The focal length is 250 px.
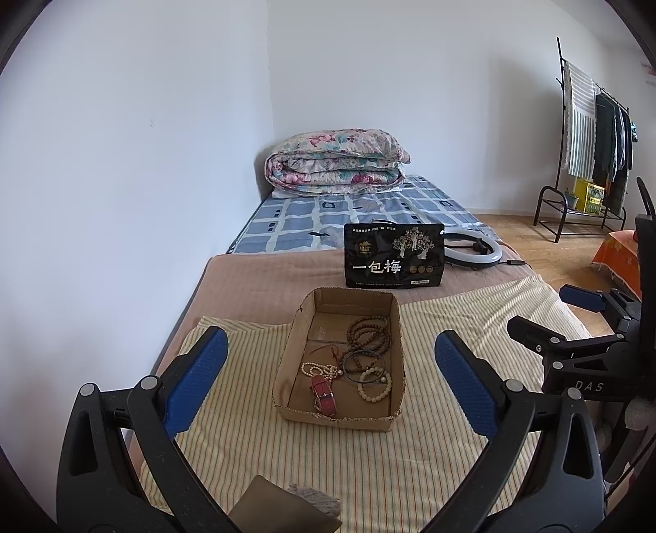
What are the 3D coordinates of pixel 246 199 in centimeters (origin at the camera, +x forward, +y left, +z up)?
(104.8, 36.2, 25.6)

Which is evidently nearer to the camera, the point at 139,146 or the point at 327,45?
the point at 139,146

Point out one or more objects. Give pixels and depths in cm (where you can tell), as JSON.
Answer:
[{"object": "striped cloth", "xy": [369, 471], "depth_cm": 24.3}, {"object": "pale bead bracelet", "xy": [375, 386]}, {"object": "red watch strap", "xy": [323, 395], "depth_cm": 29.6}, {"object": "folded floral quilt", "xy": [336, 162], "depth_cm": 120.5}, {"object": "long brown bead strand", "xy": [369, 332]}, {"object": "pearl strand", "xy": [320, 371]}]

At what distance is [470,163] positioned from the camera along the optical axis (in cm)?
163.4

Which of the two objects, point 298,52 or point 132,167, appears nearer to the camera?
point 132,167

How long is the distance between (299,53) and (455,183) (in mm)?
1483

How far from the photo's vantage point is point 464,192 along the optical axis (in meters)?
1.763

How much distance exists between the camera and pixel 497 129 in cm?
147.0

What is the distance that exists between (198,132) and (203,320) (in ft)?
1.702

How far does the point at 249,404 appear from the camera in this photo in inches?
13.20

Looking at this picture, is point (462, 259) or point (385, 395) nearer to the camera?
point (385, 395)

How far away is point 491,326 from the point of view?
435mm

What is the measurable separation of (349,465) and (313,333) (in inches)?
10.07

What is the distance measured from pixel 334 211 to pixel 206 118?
630 millimetres

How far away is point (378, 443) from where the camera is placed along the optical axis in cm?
27.8

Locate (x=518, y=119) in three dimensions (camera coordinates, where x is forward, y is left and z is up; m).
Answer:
(1.394, -1.540, 1.137)

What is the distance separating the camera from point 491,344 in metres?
0.399

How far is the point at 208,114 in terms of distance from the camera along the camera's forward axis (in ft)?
2.088
